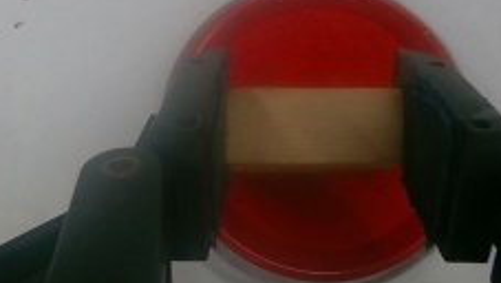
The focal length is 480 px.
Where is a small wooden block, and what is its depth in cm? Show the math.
Location: (314, 127)
Edges: (228, 131), (400, 131)
Size in pixels = 400 - 228 = 172 px
Real size ~ 3.1 cm
Depth = focal length * real size / size in pixels = 480 * 3.1 / 172 = 8.7 cm
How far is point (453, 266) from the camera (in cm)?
12.4
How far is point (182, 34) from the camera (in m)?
0.139
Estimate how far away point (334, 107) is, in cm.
8.7
